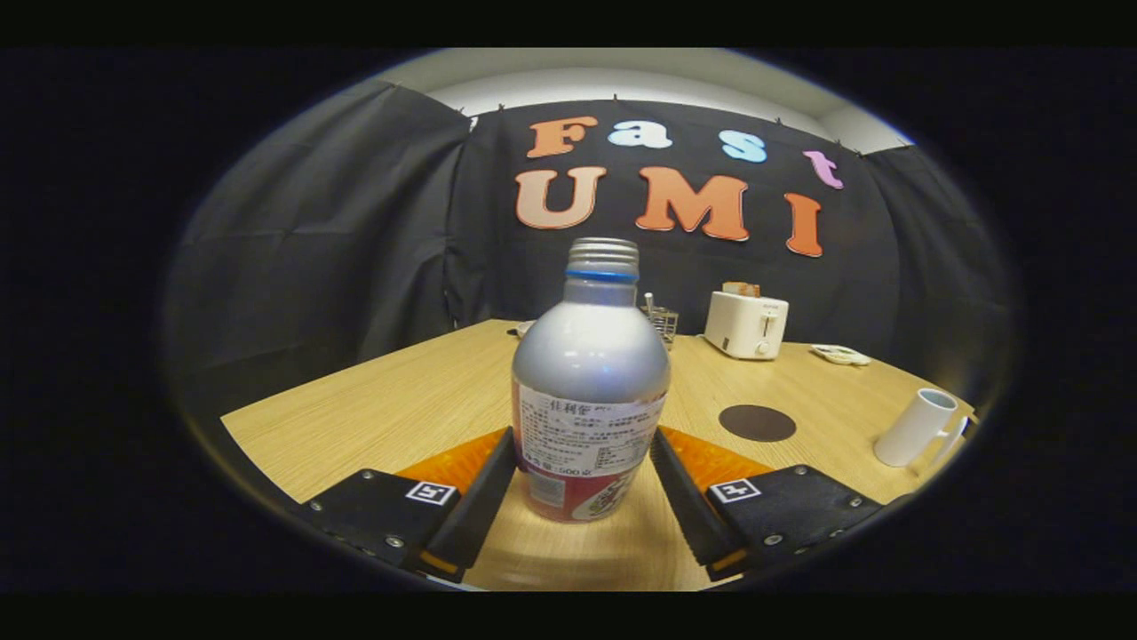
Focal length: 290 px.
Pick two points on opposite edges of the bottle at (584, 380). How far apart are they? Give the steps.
Physical size ≈ 6.9 cm
Edge pixels: (512, 380), (669, 380)
Size in pixels = 669 - 512 = 157 px
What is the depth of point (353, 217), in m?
0.68
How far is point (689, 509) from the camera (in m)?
0.08
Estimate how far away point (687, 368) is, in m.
0.49
